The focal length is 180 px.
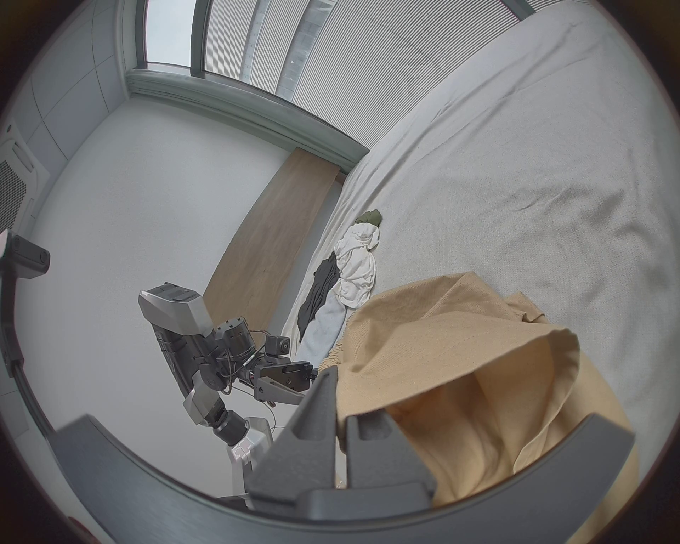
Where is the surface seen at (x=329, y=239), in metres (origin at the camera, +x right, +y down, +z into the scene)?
(-0.053, -0.176, 0.952)

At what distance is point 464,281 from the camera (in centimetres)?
16.3

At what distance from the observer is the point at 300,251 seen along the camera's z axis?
1.141m

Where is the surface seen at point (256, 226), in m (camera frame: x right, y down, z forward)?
(-0.496, -0.277, 1.030)

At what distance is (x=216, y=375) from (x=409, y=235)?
0.472m

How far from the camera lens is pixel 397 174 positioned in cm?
54.5

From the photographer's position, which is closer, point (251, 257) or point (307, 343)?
point (307, 343)

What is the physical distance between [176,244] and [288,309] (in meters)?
0.794

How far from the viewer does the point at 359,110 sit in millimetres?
973

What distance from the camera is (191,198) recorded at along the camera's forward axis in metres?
0.930

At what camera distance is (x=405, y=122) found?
2.414ft

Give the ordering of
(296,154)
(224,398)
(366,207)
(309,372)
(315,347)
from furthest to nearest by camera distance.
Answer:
(296,154)
(224,398)
(366,207)
(315,347)
(309,372)

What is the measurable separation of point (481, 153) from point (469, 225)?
0.534 ft

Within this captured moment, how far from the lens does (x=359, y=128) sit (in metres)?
1.089

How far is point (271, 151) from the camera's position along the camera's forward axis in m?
1.246

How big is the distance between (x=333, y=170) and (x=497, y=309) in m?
1.474

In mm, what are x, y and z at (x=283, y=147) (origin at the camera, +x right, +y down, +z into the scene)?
(-455, -1017, 1283)

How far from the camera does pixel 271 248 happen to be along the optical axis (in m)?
1.041

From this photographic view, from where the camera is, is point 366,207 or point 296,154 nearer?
point 366,207

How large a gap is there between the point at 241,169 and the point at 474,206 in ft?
4.644

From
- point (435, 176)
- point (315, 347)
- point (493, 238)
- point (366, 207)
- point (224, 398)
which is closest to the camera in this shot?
point (493, 238)

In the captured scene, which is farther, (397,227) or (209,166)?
(209,166)

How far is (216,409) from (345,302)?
435 millimetres
